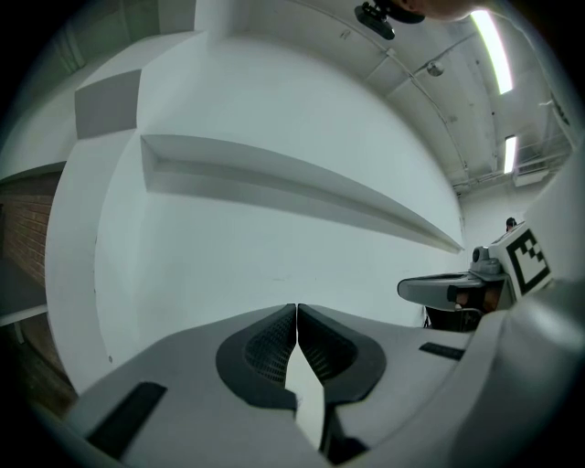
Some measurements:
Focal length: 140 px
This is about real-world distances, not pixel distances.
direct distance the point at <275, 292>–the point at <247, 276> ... 13.4cm
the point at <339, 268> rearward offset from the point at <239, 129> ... 28.1cm
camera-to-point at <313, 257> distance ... 62.6cm
